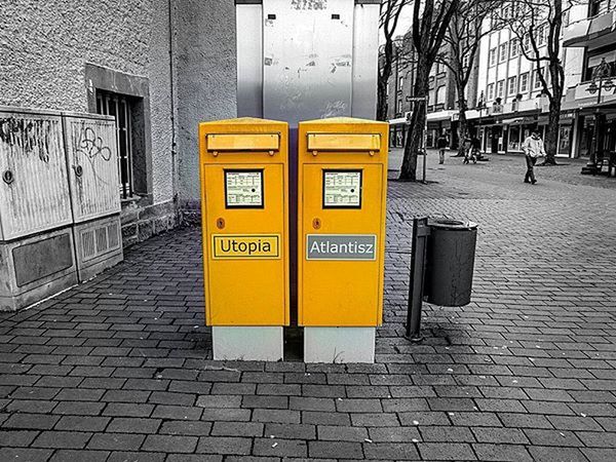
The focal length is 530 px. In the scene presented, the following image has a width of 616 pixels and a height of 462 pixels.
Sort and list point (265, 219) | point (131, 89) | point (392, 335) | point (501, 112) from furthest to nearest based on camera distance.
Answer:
point (501, 112), point (131, 89), point (392, 335), point (265, 219)

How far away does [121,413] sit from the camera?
10.4 ft

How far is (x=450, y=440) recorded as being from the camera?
9.75 ft

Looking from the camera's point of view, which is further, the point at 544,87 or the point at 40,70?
the point at 544,87

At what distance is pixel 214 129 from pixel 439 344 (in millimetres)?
2488

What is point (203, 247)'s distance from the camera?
3735 mm

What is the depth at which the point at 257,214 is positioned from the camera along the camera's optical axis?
3.62m

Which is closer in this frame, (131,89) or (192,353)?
(192,353)

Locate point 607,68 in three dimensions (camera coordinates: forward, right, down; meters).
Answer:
(33.71, 18.96, -10.31)

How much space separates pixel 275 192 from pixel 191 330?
1.64m

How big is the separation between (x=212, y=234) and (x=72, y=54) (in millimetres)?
3994

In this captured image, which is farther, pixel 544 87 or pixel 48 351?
pixel 544 87

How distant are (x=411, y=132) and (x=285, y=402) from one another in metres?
16.0

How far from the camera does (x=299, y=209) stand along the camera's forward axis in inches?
144

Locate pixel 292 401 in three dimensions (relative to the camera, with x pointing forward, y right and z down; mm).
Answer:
(3347, -101, 1080)

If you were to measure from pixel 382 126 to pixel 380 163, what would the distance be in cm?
25

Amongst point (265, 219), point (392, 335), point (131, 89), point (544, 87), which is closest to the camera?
point (265, 219)

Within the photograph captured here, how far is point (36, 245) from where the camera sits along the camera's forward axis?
5.06 meters

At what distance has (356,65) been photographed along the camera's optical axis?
437cm

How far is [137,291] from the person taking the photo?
5576 mm

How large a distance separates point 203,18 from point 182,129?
77.2 inches

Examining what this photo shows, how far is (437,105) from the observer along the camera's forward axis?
6920 centimetres

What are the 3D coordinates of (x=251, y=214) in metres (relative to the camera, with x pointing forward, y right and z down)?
(3.62, -0.39, -0.12)
